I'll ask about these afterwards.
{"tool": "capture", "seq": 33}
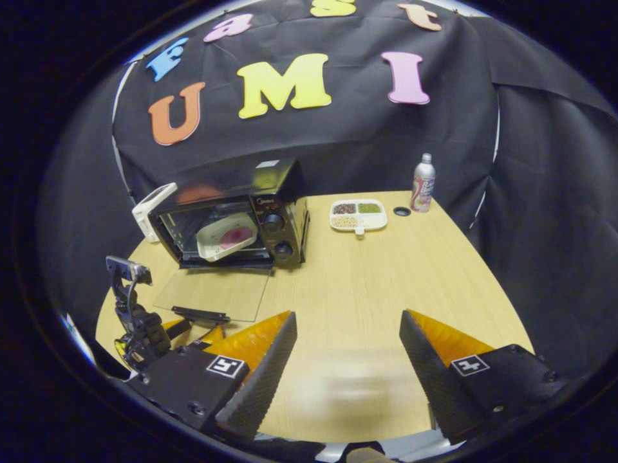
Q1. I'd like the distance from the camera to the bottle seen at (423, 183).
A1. 20 inches

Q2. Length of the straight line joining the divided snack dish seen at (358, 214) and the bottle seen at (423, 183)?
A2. 9 inches

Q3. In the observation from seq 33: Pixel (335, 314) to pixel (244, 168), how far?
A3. 18 inches

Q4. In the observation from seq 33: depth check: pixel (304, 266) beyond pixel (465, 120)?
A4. no

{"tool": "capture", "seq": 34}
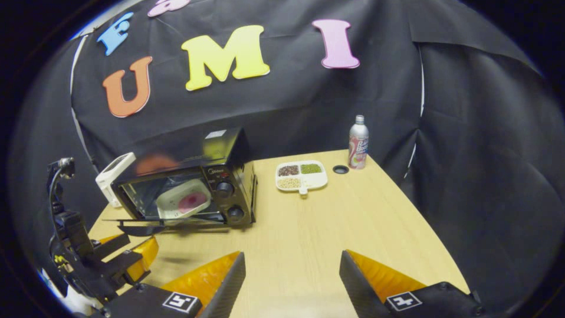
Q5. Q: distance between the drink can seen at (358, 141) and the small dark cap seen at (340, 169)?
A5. 5 inches

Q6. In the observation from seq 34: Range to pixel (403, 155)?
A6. 34 inches

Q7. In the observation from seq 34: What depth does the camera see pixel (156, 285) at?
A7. 10 inches

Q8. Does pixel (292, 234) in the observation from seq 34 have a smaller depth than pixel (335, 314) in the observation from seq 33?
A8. no

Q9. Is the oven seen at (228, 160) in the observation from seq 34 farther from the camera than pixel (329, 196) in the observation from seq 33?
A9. no

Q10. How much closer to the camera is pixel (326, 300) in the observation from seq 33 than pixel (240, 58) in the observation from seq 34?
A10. 12 inches

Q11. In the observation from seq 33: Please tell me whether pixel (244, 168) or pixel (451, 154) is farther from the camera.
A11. pixel (451, 154)

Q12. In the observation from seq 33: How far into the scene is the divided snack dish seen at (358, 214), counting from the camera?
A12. 23 inches

